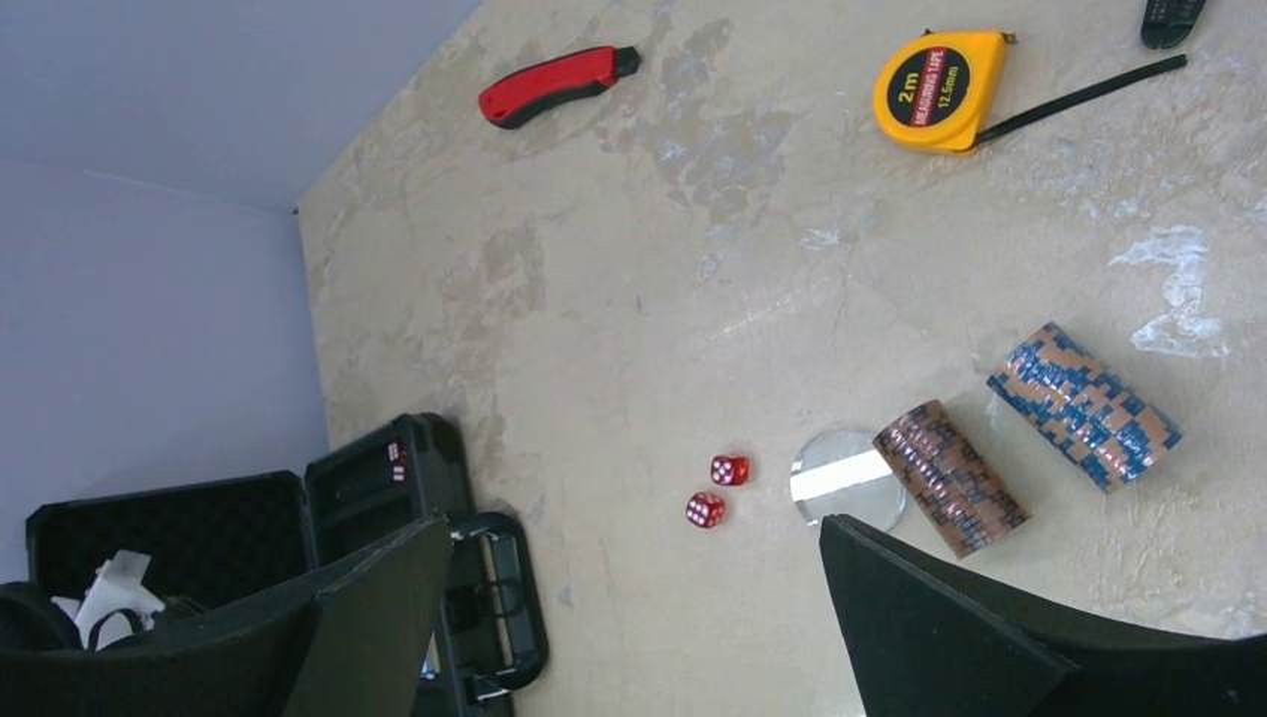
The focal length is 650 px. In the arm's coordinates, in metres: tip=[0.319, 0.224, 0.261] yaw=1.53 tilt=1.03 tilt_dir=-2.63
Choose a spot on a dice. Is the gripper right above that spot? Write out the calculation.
Dice: pixel (705, 507)
Spot straight below the gripper: (928, 470)
Offset right in the image ≈ -0.141 m
Offset up in the image ≈ -0.029 m
Image right, in the arm's axes = (cos(yaw), sin(yaw)) = (cos(1.53), sin(1.53)) = (0.041, 0.999)
Image up, in the arm's axes = (-sin(yaw), cos(yaw)) = (-0.999, 0.041)
Move = offset right × image right + offset up × image up = -0.141 × (0.041, 0.999) + (-0.029) × (-0.999, 0.041) = (0.023, -0.142) m
New position = tip + move = (0.319, 0.224) + (0.023, -0.142) = (0.342, 0.082) m
Distance to move = √(0.023² + (-0.142)²) = 0.144 m
Lined up (within 0.02 m)? 0.144 ≥ 0.02, so no
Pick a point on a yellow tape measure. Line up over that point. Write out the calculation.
Yellow tape measure: pixel (939, 78)
Spot straight below the gripper: (928, 470)
Offset right in the image ≈ 0.011 m
Offset up in the image ≈ 0.194 m
Image right, in the arm's axes = (cos(yaw), sin(yaw)) = (cos(1.53), sin(1.53)) = (0.041, 0.999)
Image up, in the arm's axes = (-sin(yaw), cos(yaw)) = (-0.999, 0.041)
Move = offset right × image right + offset up × image up = 0.011 × (0.041, 0.999) + 0.194 × (-0.999, 0.041) = (-0.193, 0.019) m
New position = tip + move = (0.319, 0.224) + (-0.193, 0.019) = (0.126, 0.243) m
Distance to move = √((-0.193)² + 0.019²) = 0.194 m
Lined up to begin with (within 0.02 m)? 0.194 ≥ 0.02, so no
